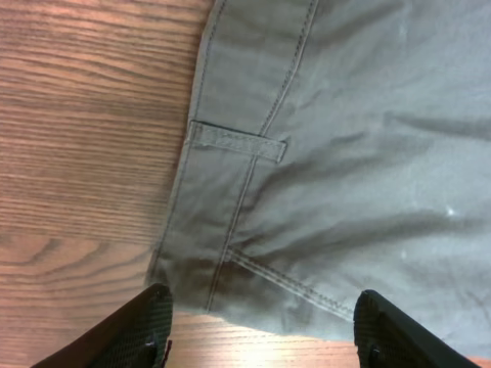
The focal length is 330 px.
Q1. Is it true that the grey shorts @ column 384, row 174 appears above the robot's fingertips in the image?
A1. Yes.

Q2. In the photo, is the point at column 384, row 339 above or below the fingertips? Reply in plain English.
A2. In the photo, the point at column 384, row 339 is below the fingertips.

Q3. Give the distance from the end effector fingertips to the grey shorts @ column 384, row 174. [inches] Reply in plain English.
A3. The separation between the fingertips and the grey shorts measures 5.0 in.

